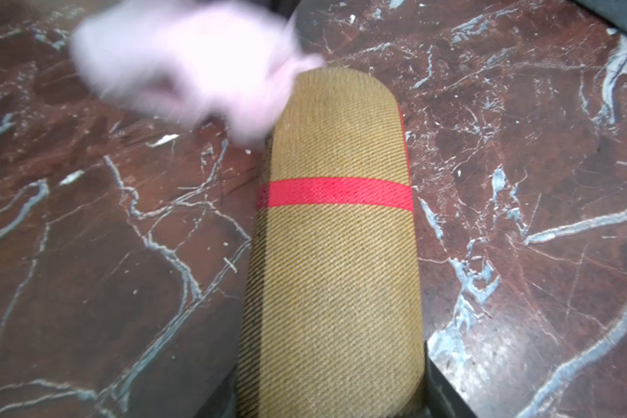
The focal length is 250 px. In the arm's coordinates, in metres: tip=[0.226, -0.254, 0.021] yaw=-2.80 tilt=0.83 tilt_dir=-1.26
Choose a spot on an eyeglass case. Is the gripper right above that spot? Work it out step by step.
Eyeglass case: at (336, 268)
Where the gripper would land: (332, 360)
Error right in the picture: about 0.000 m
Error up in the picture: about 0.028 m
Picture right, in the arm's axes = (cos(yaw), sin(yaw)) = (cos(-2.80), sin(-2.80)) = (-0.942, -0.335)
Picture up, in the arm's axes = (-sin(yaw), cos(yaw)) = (0.335, -0.942)
Move = error right * picture right + error up * picture up = 0.000 * (-0.942, -0.335) + 0.028 * (0.335, -0.942) = (0.009, -0.026) m
New position = tip + move = (0.226, -0.254) + (0.009, -0.026) = (0.235, -0.280) m
Length of the move = sqrt(0.009^2 + (-0.026)^2) = 0.028 m
Lined up (within 0.02 m)? 0.028 >= 0.02, so no
